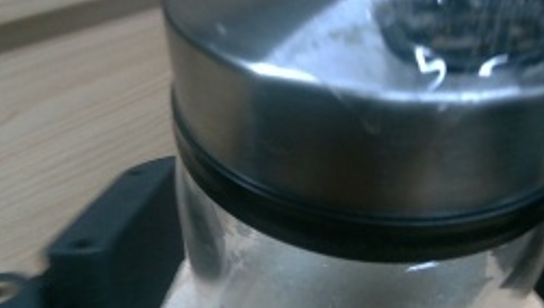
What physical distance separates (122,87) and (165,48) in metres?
0.043

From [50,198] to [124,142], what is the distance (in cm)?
3.8

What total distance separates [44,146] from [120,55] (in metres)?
0.079

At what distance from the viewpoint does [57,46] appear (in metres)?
0.268

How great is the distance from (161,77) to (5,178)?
0.088m

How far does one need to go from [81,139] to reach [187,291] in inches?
3.72

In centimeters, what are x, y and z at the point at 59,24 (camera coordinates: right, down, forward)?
(-12.6, -7.7, 29.0)

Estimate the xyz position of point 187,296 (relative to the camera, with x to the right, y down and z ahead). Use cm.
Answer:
(-2.5, 4.2, 14.1)

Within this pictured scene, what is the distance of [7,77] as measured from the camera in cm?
24.4

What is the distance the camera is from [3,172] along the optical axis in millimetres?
188

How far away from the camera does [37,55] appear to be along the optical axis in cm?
26.1

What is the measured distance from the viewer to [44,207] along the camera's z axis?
0.174 meters

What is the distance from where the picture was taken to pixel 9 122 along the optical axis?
0.214 metres

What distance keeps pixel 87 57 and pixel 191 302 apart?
170mm

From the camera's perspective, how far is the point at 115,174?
187 millimetres

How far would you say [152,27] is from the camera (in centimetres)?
28.9

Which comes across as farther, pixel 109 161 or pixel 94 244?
pixel 109 161

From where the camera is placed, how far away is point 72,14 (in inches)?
11.91

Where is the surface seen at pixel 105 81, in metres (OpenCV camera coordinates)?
(-0.083, -0.036, 0.241)
